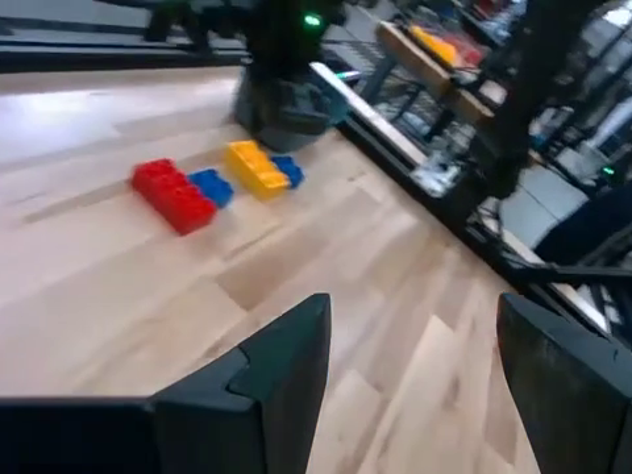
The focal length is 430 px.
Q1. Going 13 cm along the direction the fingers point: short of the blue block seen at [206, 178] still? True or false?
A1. True.

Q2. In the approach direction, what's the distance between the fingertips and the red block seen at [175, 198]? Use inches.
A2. The red block seen at [175, 198] is 8.8 in ahead.

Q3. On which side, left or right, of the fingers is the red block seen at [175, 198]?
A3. Looks like left.

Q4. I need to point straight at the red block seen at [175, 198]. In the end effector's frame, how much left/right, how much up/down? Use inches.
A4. The sideways and vertical offset from the gripper's axis to the red block seen at [175, 198] is 6.6 in to the left and 1.0 in down.

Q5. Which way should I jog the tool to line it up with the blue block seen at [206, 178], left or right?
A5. Left!

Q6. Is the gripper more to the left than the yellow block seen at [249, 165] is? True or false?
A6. False.

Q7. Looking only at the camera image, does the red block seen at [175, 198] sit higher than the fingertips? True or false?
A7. True.

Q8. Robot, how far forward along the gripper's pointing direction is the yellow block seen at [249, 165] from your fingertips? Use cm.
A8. Close to 32.1 cm.

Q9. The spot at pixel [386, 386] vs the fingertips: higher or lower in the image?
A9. In the image, the spot at pixel [386, 386] appears lower than the fingertips.

